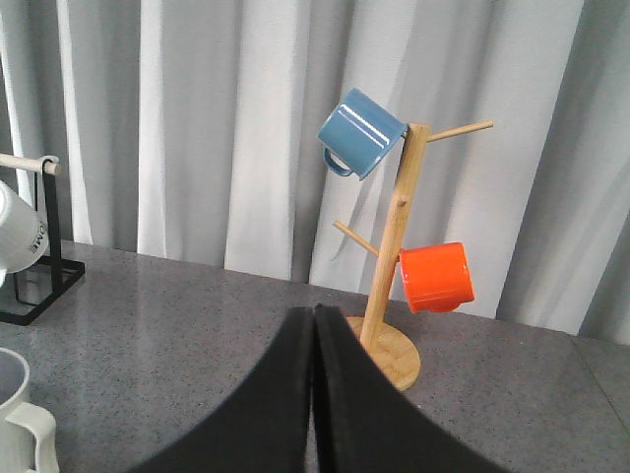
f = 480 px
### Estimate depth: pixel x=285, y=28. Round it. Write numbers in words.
Twenty-three inches.

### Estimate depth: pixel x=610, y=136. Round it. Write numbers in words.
Twenty-three inches.

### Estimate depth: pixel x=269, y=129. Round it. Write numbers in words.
Twenty-six inches.

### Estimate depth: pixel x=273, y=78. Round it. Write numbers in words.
Twenty-four inches.

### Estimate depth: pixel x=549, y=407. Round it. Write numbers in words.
Twenty-two inches.

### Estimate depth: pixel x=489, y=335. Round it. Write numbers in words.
Twenty-seven inches.

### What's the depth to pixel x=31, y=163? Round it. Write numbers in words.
Twenty-two inches.

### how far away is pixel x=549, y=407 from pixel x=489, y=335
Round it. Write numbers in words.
Five inches.

